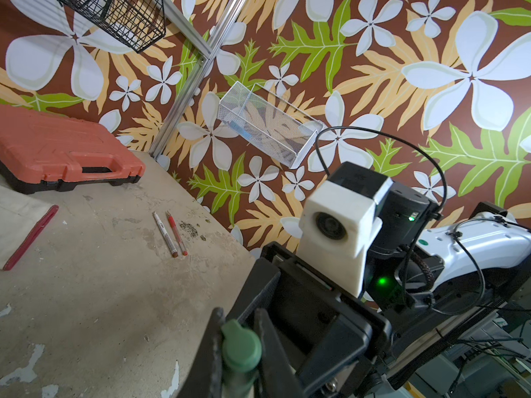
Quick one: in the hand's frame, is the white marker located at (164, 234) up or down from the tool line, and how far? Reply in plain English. For the arm to point straight at the white marker located at (164, 234), its up/down shift in the tool frame is 20.8 centimeters down.
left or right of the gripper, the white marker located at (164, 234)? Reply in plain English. Relative to the gripper, the white marker located at (164, 234) is on the left.
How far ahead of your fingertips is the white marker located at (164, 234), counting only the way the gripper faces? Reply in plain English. The remaining forward travel before the fingers are even with the white marker located at (164, 234) is 34.8 centimeters.
